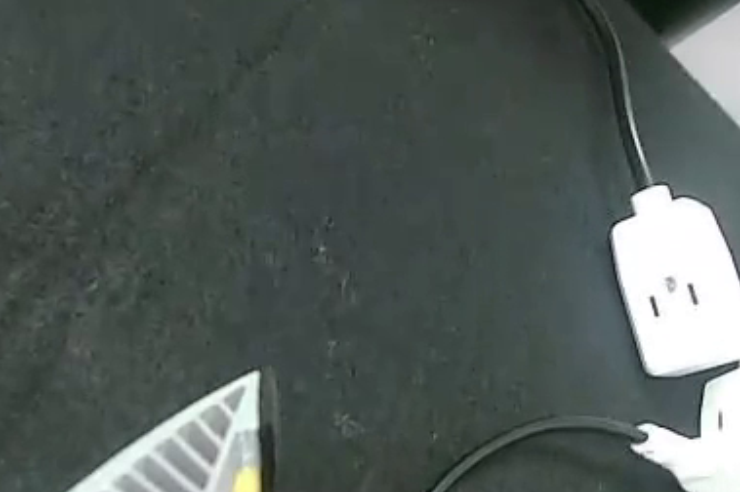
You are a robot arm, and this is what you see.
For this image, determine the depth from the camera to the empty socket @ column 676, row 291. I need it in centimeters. ~26.4 cm
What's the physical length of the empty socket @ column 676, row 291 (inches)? ~2.3 in
